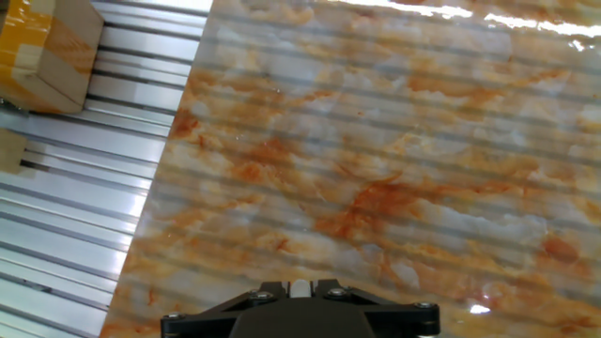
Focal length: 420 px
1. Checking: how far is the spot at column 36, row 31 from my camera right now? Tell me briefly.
The camera sees the spot at column 36, row 31 at a depth of 21.3 inches.
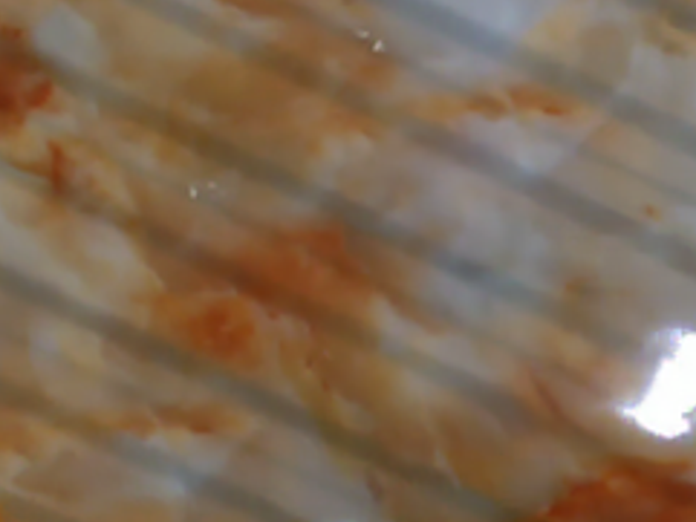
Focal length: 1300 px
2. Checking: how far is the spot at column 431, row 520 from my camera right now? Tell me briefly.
The camera sees the spot at column 431, row 520 at a depth of 20.1 inches.
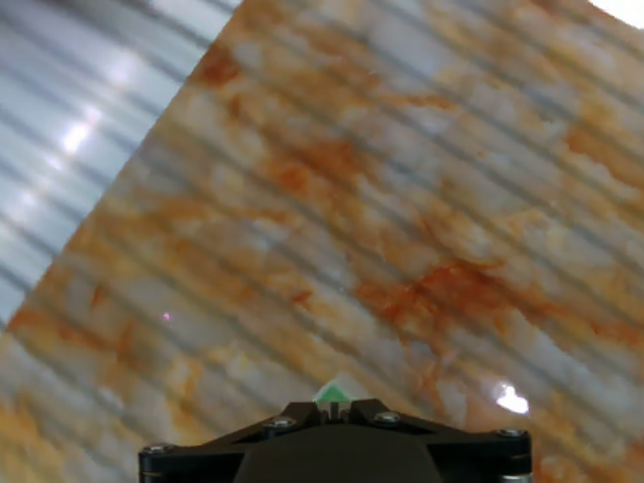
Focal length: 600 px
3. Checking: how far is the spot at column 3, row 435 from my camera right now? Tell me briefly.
The camera sees the spot at column 3, row 435 at a depth of 21.5 inches.
